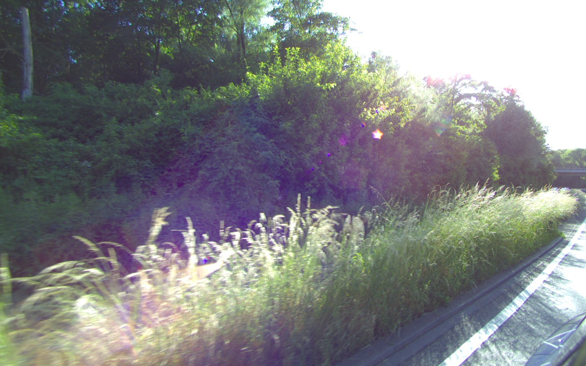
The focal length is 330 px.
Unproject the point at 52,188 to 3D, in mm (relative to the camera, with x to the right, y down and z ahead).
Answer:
(-4769, 113, 6439)

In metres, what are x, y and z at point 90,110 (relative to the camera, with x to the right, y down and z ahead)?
(-7.04, -2.43, 11.30)

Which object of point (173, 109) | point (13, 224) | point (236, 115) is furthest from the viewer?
point (173, 109)

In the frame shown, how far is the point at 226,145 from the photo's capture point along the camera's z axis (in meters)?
7.61

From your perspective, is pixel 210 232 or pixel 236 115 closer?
pixel 210 232

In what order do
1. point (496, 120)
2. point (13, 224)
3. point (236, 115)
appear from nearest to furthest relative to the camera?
point (13, 224) < point (236, 115) < point (496, 120)

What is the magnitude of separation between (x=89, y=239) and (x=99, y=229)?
0.89 ft

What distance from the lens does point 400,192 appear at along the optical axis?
1173 centimetres

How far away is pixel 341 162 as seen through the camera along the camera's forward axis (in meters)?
9.71

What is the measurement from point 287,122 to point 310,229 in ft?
10.00

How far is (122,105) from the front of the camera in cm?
1238

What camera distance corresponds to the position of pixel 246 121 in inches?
328

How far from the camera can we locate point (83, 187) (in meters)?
6.80

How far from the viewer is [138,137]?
27.3 feet

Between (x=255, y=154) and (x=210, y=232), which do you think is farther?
(x=255, y=154)

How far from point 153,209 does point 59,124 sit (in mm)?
7516

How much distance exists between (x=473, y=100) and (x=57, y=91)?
124 feet

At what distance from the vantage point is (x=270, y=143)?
8.99m

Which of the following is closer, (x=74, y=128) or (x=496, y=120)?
(x=74, y=128)

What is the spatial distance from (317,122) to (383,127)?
3730mm

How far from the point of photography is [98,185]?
709 cm

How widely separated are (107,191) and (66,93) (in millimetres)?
8088

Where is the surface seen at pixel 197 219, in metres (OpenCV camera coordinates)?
(-1.74, 0.64, 5.94)
